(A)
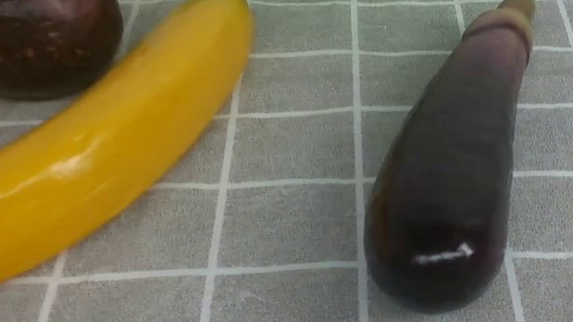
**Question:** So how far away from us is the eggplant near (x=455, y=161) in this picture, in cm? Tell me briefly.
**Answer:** About 24.7 centimetres from the camera.

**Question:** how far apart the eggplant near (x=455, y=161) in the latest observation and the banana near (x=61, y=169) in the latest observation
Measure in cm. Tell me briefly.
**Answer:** Estimated: 12.0 centimetres.

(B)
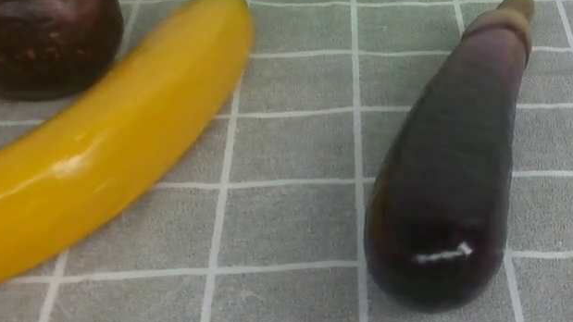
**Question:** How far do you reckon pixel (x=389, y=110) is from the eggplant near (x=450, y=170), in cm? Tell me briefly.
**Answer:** roughly 8.9 centimetres

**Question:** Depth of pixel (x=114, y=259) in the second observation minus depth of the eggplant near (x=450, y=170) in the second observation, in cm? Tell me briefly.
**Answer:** Pixel (x=114, y=259) in the second observation is 4.2 centimetres farther back.

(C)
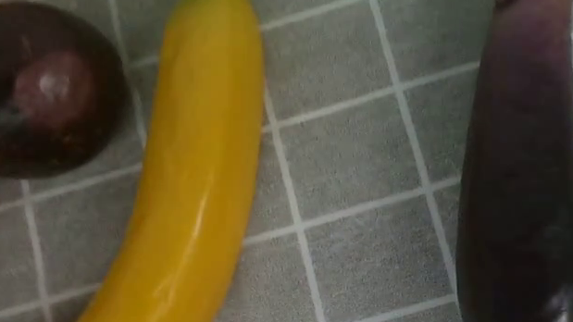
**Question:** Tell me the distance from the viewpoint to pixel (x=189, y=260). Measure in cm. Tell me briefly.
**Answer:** It's about 27.6 centimetres away.

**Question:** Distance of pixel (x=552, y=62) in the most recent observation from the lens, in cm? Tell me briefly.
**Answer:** It's roughly 25.8 centimetres from the lens.

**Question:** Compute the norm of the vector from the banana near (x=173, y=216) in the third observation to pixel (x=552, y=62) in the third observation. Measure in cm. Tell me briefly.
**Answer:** ~13.1 centimetres

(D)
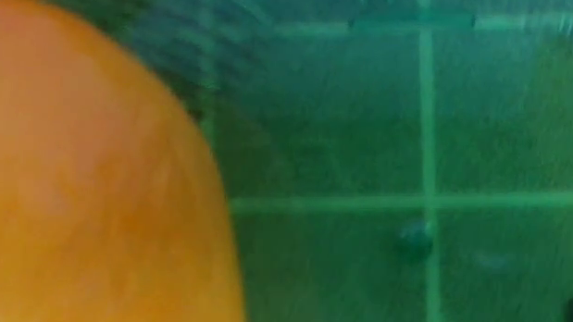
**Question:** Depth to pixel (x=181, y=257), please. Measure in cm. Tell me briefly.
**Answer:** Looks like 14.1 centimetres.

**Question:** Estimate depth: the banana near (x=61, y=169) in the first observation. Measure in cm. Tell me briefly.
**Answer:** Maybe 27.1 centimetres.

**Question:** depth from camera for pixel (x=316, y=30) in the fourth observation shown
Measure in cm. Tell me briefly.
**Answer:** About 18.7 centimetres from the camera.

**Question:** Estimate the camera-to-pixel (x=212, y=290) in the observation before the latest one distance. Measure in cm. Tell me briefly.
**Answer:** I'd estimate 28.3 centimetres.

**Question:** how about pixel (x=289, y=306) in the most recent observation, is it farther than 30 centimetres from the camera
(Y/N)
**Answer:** N.

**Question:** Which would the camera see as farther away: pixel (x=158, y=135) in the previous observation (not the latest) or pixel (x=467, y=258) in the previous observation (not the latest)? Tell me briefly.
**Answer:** Pixel (x=158, y=135) in the previous observation (not the latest), it's more distant.

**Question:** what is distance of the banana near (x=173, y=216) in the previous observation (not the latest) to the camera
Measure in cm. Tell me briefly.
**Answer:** 27.8 centimetres, roughly.

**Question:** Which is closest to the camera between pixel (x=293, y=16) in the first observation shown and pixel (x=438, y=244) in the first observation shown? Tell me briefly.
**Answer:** Pixel (x=438, y=244) in the first observation shown is closest.

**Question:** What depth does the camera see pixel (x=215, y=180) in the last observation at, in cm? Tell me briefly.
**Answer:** 15.2 centimetres or so.

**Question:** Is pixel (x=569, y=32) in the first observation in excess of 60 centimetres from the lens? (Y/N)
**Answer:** N.

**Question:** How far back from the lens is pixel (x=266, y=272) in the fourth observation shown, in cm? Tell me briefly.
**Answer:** Somewhere near 18.3 centimetres.

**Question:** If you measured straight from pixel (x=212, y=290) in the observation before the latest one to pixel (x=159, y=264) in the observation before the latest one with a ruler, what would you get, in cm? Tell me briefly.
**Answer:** My estimate is 2.0 centimetres.

